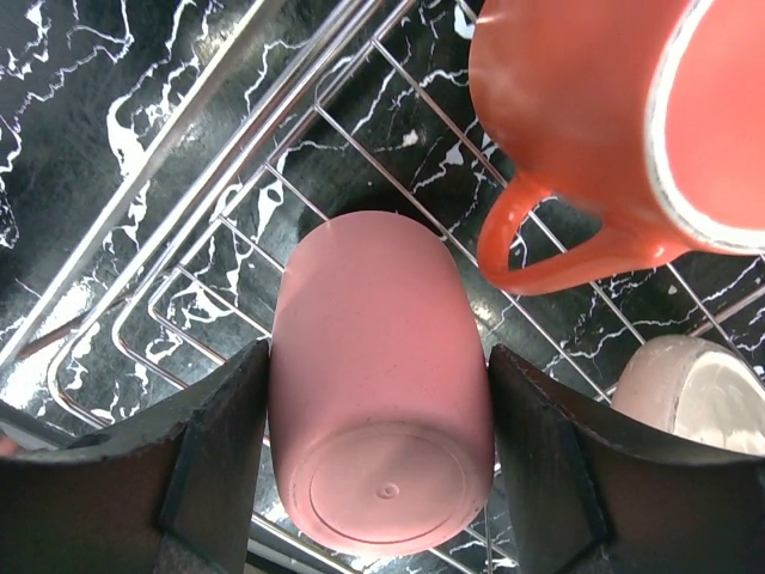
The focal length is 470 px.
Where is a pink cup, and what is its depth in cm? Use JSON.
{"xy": [380, 421], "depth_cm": 10.9}
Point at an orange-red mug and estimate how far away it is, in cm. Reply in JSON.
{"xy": [623, 107], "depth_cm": 8.1}
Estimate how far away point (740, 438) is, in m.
0.186
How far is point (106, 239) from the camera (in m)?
0.221
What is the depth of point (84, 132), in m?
0.198
